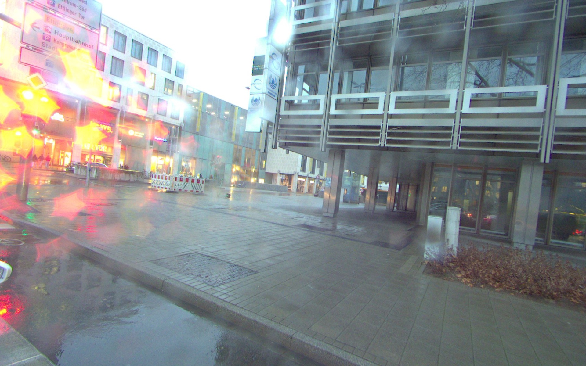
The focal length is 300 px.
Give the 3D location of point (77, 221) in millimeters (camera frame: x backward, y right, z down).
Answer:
(-7231, -5214, 706)

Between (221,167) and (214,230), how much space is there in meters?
18.3

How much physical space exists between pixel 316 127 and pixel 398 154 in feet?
12.8

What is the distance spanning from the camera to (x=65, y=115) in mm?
41712

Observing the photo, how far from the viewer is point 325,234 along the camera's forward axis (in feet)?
30.8

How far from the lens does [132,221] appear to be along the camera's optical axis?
7.96m

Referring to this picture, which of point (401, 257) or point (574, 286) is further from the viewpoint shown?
point (401, 257)

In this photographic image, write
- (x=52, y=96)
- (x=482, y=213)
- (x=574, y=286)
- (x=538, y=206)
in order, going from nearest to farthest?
(x=574, y=286)
(x=538, y=206)
(x=482, y=213)
(x=52, y=96)

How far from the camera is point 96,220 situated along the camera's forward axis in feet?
24.7

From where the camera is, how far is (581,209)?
986 inches

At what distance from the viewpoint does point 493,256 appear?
225 inches

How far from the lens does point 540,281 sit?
19.2 feet

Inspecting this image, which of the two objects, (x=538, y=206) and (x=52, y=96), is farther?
(x=52, y=96)

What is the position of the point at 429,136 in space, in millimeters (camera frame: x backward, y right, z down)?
(-11875, 5341, -2082)

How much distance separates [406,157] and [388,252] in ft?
24.4

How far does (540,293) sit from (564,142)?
20.3 ft

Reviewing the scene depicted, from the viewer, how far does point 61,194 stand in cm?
1199

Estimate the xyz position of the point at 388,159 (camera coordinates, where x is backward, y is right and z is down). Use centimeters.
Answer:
(-1526, 475, -157)

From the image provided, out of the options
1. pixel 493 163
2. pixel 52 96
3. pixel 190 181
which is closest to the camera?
pixel 493 163

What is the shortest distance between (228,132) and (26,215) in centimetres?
6204

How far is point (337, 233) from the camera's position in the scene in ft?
31.8

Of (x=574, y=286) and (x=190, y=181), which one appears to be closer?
(x=574, y=286)

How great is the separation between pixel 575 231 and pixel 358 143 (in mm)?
25121
